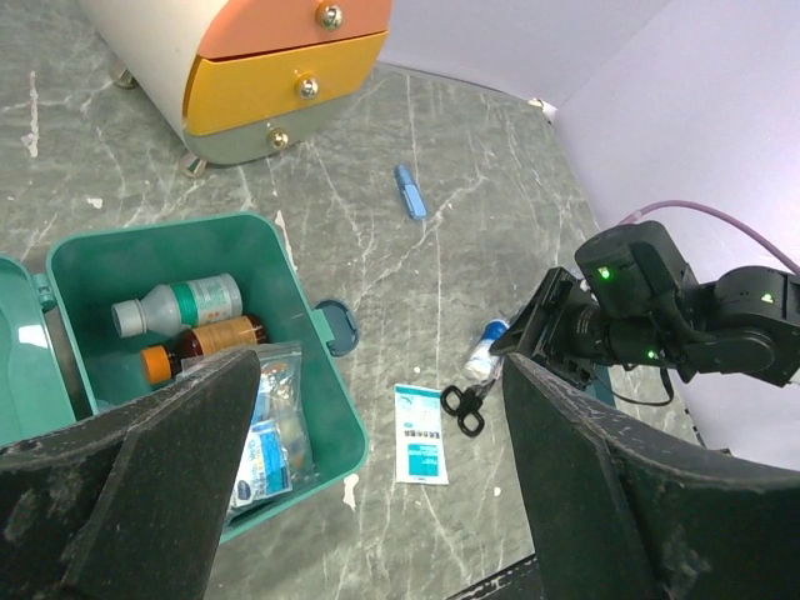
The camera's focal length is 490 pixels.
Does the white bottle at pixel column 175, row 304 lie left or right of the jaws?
left
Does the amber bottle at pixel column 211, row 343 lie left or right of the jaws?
left
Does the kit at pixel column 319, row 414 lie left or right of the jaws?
left
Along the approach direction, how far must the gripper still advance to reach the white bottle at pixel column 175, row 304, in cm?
18 centimeters
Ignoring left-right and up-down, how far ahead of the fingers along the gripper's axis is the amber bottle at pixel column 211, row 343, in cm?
15 centimeters
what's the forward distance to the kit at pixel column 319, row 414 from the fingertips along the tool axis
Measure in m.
0.11 meters
